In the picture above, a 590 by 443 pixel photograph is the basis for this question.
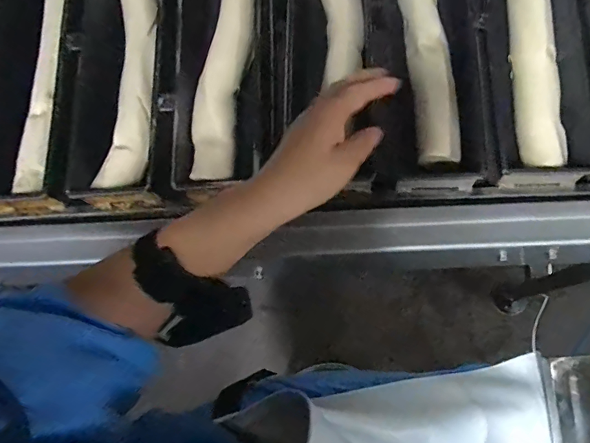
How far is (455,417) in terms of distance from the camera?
0.52 metres

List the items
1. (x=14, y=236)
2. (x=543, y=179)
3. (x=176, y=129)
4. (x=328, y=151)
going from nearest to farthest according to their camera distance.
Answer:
1. (x=328, y=151)
2. (x=543, y=179)
3. (x=176, y=129)
4. (x=14, y=236)

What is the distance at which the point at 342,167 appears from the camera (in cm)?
33.6

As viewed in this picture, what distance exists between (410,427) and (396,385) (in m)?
0.06

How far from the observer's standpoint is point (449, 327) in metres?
1.12

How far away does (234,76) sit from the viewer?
50.8cm

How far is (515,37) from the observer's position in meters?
0.47

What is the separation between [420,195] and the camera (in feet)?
1.45

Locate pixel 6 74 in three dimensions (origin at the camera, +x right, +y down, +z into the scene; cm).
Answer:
(-31.6, -16.1, 52.2)

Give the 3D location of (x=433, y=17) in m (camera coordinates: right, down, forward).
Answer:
(0.164, -0.235, 0.475)

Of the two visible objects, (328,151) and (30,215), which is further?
(30,215)

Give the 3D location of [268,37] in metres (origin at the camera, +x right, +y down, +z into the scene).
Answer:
(-0.026, -0.218, 0.519)

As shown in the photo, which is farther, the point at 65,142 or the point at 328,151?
the point at 65,142

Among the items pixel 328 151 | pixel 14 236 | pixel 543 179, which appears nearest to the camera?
pixel 328 151

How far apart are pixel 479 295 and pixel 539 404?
0.58m

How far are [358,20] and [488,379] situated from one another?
1.731 feet

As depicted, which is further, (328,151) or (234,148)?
(234,148)

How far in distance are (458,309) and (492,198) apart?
786mm

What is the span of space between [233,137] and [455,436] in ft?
1.55

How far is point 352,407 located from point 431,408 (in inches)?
4.56

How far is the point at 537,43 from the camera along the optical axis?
445 millimetres

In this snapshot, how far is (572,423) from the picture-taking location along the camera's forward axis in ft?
1.67

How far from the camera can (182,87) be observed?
0.49m
